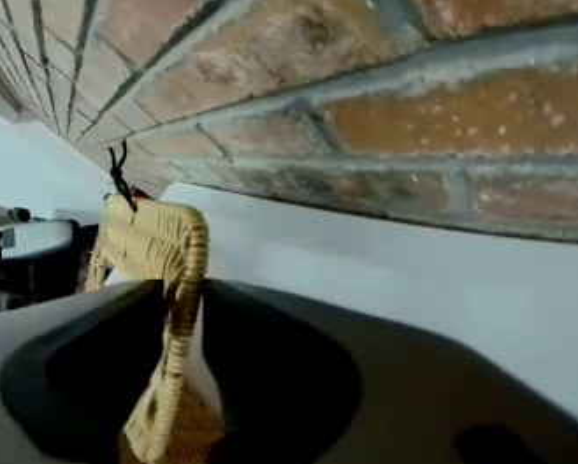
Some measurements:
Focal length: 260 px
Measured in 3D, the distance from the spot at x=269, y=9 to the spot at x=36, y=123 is 2179 millimetres.
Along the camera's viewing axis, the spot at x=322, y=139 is 155 millimetres out.
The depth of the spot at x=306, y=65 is 104 millimetres.
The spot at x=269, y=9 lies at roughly 80 millimetres from the camera.
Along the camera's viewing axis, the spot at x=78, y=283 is 217 millimetres out.
